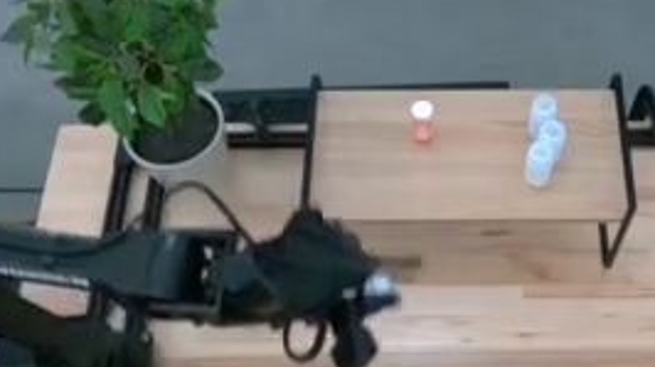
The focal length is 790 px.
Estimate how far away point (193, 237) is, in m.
0.701
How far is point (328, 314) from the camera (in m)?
0.785
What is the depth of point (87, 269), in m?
0.671
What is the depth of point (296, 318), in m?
0.765
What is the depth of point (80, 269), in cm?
66.9
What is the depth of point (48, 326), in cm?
85.9
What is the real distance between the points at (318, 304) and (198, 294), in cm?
12.1
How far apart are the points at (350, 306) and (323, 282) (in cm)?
4.8
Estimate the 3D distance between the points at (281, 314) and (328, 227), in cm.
9.3
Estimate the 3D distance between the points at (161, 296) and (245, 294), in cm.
7.0
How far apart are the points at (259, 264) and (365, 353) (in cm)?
15.0
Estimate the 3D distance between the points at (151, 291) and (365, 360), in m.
0.206
